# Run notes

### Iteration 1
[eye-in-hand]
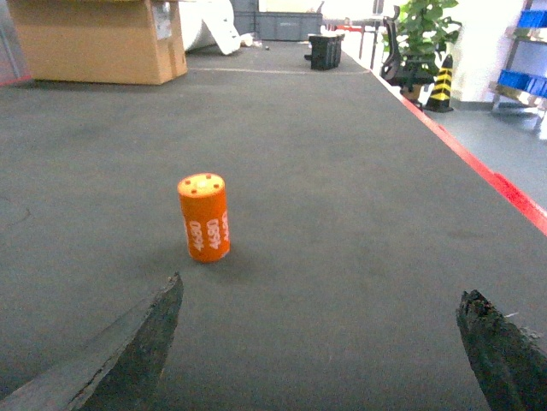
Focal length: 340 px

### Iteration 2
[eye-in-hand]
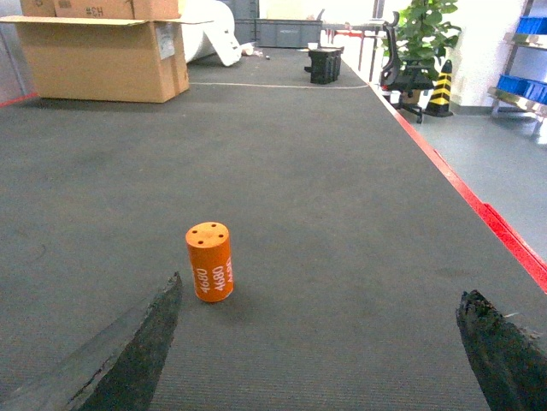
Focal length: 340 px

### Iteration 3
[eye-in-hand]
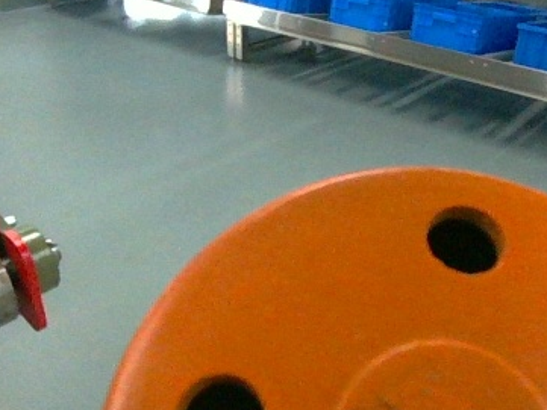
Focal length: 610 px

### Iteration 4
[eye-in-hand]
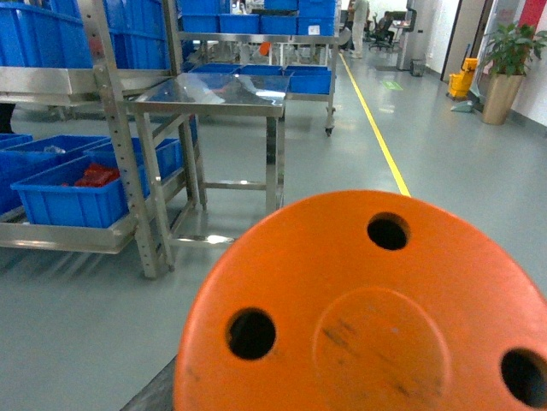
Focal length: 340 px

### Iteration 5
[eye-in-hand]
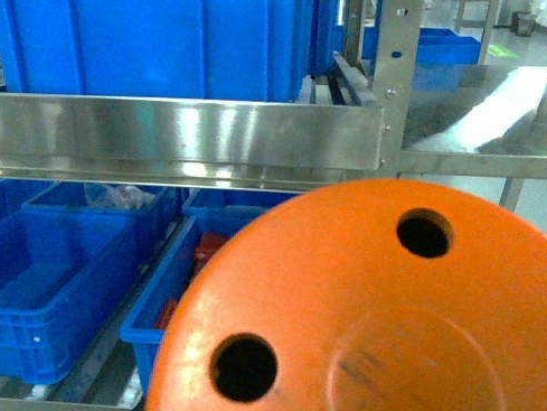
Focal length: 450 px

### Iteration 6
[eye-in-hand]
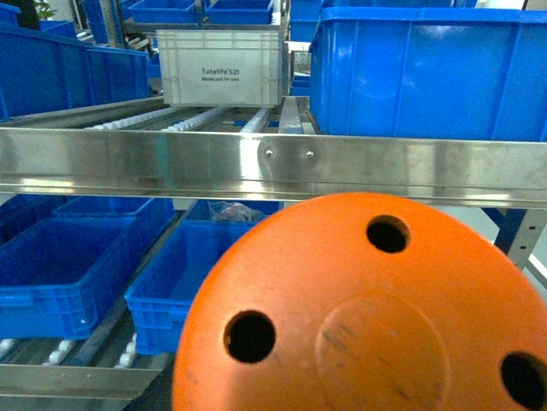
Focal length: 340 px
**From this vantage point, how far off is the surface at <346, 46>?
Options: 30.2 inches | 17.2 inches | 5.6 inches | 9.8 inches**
17.2 inches

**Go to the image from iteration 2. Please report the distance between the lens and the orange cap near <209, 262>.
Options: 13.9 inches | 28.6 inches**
13.9 inches

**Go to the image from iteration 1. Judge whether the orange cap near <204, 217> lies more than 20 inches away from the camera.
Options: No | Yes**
No

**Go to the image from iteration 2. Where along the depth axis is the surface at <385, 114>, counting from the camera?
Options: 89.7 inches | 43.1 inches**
43.1 inches

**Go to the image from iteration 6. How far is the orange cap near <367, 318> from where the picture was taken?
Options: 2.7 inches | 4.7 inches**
2.7 inches

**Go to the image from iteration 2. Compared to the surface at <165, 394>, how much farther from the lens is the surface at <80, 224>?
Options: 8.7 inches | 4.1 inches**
8.7 inches

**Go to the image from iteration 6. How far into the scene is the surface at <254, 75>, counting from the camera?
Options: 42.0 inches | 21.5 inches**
42.0 inches

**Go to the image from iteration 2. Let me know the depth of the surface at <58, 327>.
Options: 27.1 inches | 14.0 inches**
14.0 inches

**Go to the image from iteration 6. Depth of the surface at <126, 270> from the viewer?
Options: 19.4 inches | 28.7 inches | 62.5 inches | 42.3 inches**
42.3 inches

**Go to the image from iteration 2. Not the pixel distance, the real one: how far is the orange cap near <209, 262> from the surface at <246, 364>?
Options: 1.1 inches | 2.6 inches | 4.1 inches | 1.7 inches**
4.1 inches

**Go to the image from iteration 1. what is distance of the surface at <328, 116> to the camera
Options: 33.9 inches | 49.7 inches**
33.9 inches

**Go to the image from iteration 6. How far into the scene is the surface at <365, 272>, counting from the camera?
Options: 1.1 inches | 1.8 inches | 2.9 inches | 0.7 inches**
2.9 inches

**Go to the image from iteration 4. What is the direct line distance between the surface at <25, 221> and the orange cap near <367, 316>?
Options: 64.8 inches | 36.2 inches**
64.8 inches

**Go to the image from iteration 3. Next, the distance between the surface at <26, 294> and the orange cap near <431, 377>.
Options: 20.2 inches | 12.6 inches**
20.2 inches

